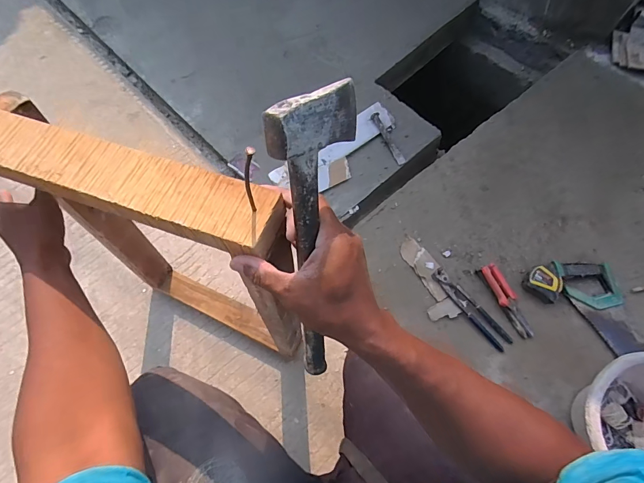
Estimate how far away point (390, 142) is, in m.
1.00
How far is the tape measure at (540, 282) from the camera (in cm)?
83.9
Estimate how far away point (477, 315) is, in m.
0.83
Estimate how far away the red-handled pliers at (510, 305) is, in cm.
84.0
